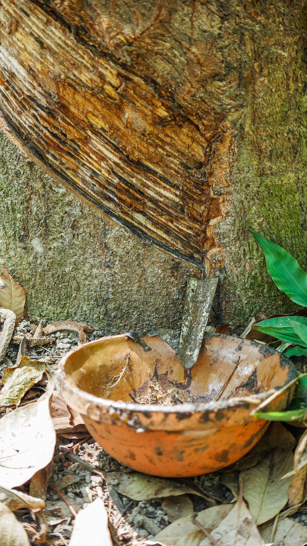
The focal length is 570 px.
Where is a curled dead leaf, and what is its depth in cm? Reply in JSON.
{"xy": [267, 484], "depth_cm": 38.7}
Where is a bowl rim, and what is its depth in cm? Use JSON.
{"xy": [169, 409], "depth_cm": 33.4}
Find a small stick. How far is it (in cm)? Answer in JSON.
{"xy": [225, 383], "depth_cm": 44.5}
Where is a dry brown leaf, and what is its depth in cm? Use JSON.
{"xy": [146, 486], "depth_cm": 39.0}
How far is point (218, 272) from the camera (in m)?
0.487
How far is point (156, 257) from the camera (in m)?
0.488
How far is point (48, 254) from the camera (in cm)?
51.5
